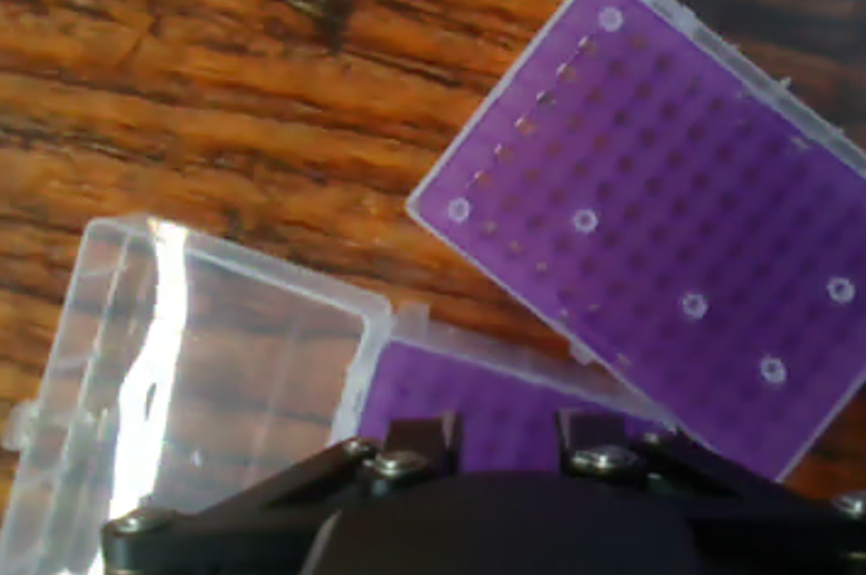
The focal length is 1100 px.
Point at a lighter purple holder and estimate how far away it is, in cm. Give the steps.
Location: (725, 269)
Edges: (589, 351), (777, 112)
Apparent size = √((777 - 589)² + (351 - 112)²) = 304 px
Actual size ≈ 7.9 cm
Depth = focal length × actual size / apparent size = 1100 × 7.9 / 304 = 28.6 cm
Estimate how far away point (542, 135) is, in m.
0.28
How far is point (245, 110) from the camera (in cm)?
32.9
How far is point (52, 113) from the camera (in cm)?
32.9
